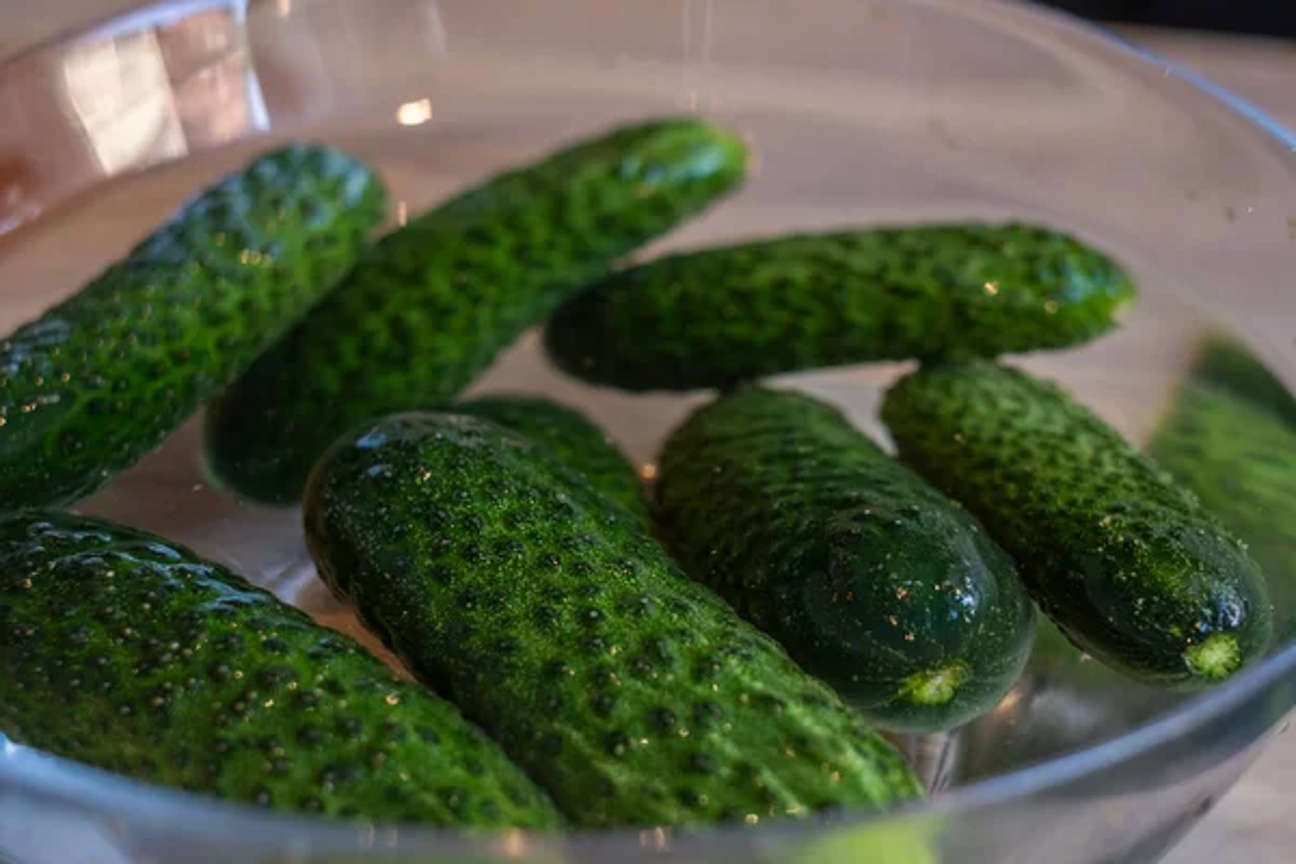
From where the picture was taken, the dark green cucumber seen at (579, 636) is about 11 inches away.
